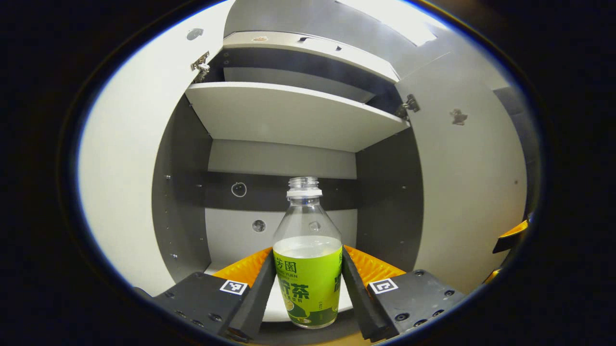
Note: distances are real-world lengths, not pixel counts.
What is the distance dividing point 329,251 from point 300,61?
1.380 ft

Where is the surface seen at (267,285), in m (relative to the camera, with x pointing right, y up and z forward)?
(-0.030, -0.094, 0.084)

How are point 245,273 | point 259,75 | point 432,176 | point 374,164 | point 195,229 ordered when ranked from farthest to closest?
1. point 374,164
2. point 259,75
3. point 195,229
4. point 432,176
5. point 245,273

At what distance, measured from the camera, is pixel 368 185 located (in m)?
0.461

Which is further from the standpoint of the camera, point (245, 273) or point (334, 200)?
point (334, 200)

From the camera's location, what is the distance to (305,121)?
0.328m

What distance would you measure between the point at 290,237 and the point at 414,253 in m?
0.331

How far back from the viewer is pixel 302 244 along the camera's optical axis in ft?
0.331

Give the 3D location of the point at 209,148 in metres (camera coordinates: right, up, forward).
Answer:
(-0.286, 0.086, 0.377)

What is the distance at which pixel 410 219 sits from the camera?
0.288 metres

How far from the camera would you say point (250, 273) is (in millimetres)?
84

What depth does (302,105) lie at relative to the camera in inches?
10.47

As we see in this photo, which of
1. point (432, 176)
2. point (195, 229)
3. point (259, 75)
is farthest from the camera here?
point (259, 75)

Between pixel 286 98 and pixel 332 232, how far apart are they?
0.250 metres

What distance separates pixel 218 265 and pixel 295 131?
0.499 meters

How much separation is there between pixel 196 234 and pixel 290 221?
327 millimetres

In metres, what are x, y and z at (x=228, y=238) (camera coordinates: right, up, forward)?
(-0.227, -0.207, 0.366)

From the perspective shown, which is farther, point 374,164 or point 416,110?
point 374,164

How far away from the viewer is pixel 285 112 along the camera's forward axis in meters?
0.290

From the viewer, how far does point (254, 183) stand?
41.6cm

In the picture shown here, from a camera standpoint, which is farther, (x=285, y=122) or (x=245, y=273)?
(x=285, y=122)

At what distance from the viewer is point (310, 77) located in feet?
1.128

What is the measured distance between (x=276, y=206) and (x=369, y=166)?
319mm
